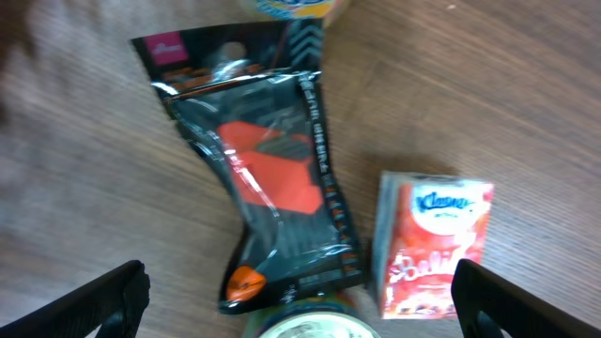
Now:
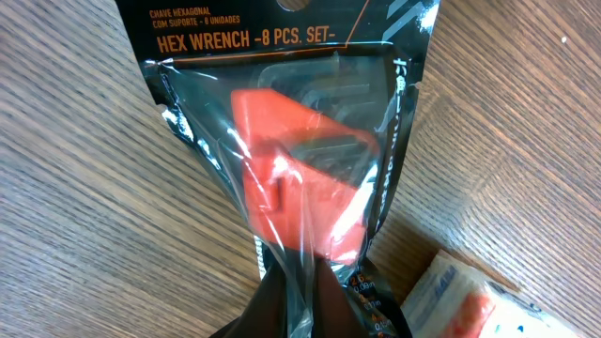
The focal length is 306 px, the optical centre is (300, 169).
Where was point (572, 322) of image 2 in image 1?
[519, 202]
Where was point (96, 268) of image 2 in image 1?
[182, 217]
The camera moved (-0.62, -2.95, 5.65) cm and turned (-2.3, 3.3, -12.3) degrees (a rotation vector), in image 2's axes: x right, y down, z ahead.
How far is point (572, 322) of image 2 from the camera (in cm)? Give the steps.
In image 1: (519, 202)
Lens distortion: small
With the camera's turn undone = (519, 202) rotated by (2.3, -3.3, 12.3) degrees = (482, 231)
Disparity in y = 231 - 322 = -91 px
Pixels from centre = 231 - 169 = 62 px
Depth = (focal length × move down - pixels from centre × move ahead) / disparity = (306 × (-2.95) - 62 × 5.65) / (-91) = (-902.7 - 350.3) / (-91) = -1253 / (-91) = 13.8 cm
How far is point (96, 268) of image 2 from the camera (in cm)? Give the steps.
In image 1: (182, 217)
Lens distortion: small
With the camera's turn undone = (182, 217) rotated by (2.3, -3.3, 12.3) degrees = (155, 177)
Disparity in y = 177 - 268 = -91 px
Pixels from centre = 177 - 169 = 8 px
Depth = (focal length × move down - pixels from centre × move ahead) / disparity = (306 × (-2.95) - 8 × 5.65) / (-91) = (-902.7 - 45.2) / (-91) = -947.9 / (-91) = 10.4 cm
